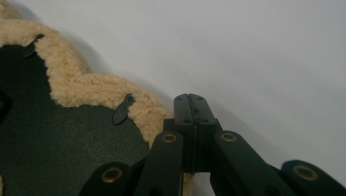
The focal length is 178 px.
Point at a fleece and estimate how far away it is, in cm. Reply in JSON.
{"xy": [81, 87], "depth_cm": 15.6}
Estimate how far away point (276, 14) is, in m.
0.166
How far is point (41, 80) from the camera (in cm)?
16.8
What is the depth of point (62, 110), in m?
0.162
